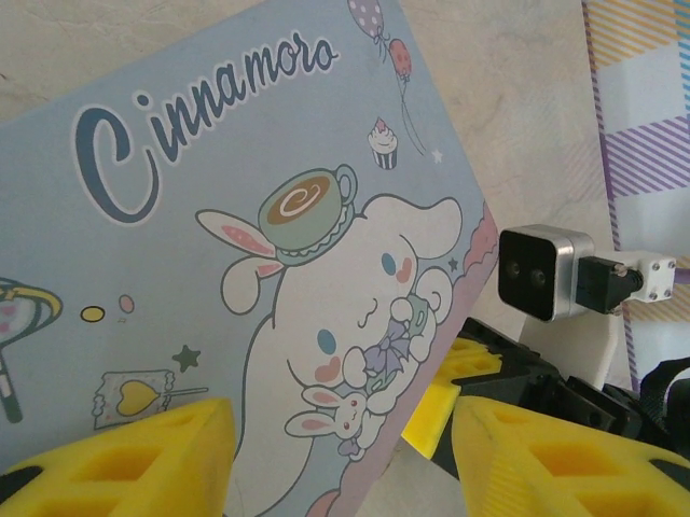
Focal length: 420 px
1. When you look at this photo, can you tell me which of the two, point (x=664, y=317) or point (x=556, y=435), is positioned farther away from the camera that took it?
Point (x=664, y=317) is further.
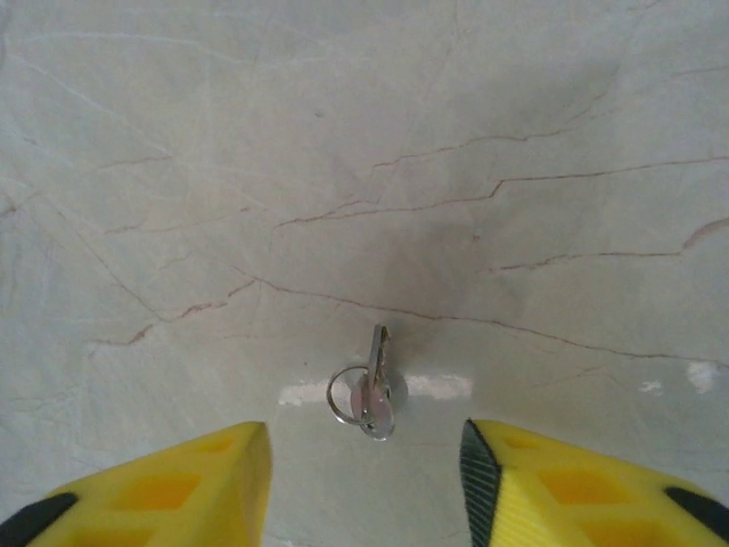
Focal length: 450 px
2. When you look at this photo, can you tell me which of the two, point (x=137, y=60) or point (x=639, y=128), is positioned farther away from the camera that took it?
Point (x=137, y=60) is further.
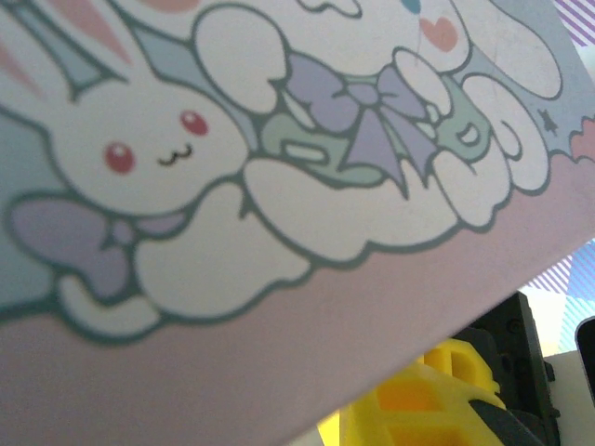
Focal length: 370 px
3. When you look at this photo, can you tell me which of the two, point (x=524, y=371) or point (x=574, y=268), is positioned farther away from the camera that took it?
Point (x=574, y=268) is further.
